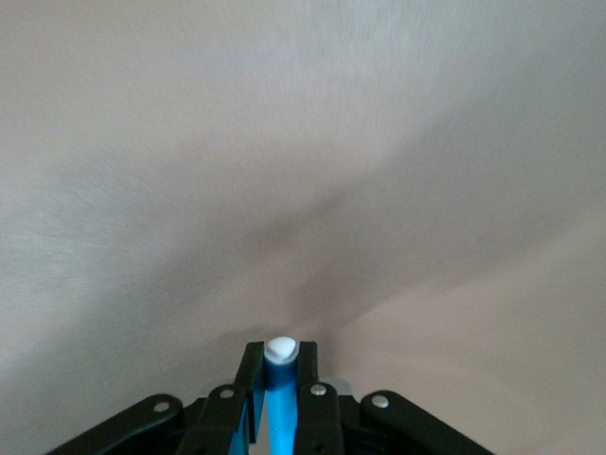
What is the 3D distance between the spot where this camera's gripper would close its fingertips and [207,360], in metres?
0.048

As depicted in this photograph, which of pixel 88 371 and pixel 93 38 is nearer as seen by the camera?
pixel 93 38

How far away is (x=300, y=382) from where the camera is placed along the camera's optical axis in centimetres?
12.6

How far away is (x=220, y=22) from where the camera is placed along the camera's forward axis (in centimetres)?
14.7

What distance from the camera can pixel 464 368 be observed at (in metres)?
0.202

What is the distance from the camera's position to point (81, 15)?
0.143 meters

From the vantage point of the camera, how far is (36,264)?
16.9 centimetres

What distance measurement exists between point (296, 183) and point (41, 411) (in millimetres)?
180

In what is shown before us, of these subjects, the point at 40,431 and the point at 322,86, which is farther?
the point at 40,431

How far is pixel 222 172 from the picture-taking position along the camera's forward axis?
0.164 metres

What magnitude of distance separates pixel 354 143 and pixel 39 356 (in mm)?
187

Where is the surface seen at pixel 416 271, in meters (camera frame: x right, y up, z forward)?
(0.056, -0.021, 0.184)

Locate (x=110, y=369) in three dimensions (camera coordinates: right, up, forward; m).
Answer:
(-0.100, -0.072, 0.187)

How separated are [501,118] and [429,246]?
0.067 meters

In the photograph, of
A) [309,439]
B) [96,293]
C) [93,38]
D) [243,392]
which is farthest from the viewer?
[96,293]

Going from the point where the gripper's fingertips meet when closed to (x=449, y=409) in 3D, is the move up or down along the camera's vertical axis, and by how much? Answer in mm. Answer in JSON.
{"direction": "down", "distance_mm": 44}

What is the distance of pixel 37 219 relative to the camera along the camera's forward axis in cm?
16.4

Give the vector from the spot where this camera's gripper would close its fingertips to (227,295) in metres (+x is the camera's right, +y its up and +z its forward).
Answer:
(-0.027, 0.027, 0.016)

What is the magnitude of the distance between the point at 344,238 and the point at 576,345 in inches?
5.86

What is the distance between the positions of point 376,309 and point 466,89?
0.367 ft

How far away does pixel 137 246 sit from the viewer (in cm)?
17.0

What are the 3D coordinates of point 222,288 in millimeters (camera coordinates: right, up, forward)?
(-40, -29, 179)

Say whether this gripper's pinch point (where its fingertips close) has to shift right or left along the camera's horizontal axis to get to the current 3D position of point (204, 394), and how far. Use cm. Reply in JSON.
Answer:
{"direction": "left", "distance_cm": 4.2}

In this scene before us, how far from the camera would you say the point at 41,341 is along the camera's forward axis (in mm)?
180

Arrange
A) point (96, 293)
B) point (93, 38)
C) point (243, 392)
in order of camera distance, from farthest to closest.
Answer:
1. point (96, 293)
2. point (93, 38)
3. point (243, 392)

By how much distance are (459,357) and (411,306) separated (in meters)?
0.044

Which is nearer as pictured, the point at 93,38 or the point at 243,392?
the point at 243,392
